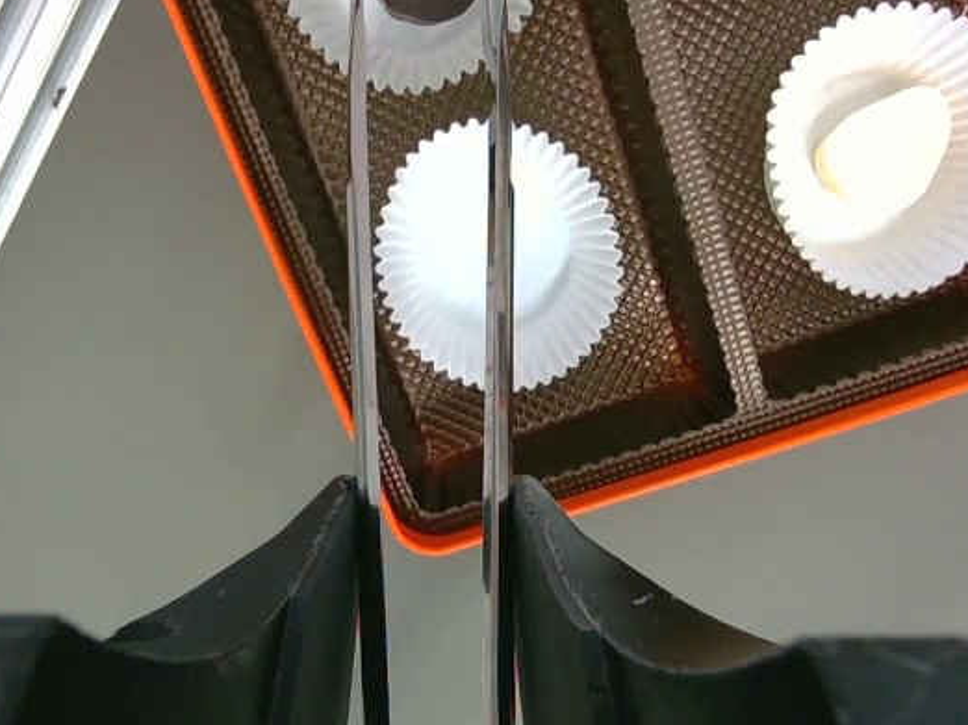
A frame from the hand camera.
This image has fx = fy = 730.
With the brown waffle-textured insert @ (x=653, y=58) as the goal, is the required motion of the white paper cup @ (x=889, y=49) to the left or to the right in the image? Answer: left
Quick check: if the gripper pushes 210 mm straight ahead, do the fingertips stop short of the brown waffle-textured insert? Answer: no
